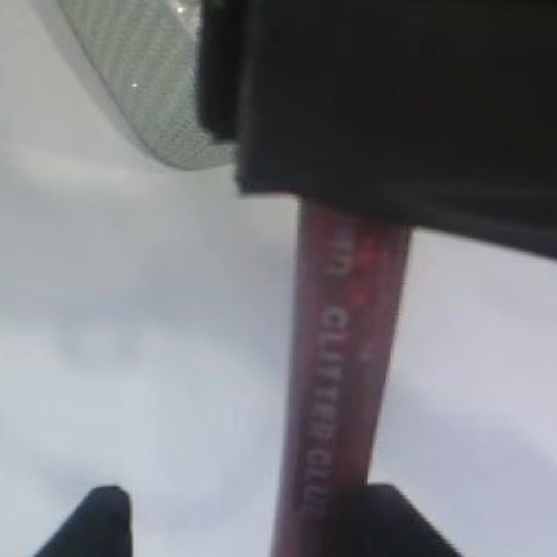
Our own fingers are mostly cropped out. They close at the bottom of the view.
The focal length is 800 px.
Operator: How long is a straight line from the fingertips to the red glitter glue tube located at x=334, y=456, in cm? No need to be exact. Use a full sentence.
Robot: Measured from the fingertips, the red glitter glue tube located at x=334, y=456 is 2 cm away.
